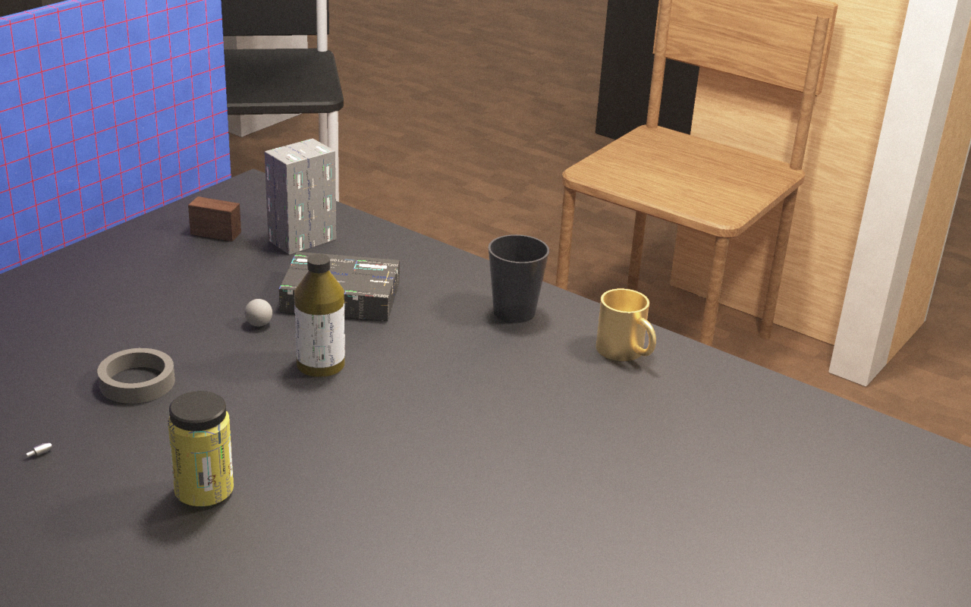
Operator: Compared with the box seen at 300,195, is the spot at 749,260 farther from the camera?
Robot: yes
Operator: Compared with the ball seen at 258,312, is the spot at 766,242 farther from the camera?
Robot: yes
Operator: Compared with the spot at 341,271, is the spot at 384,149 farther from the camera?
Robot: yes
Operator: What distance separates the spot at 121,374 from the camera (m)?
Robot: about 1.7 metres
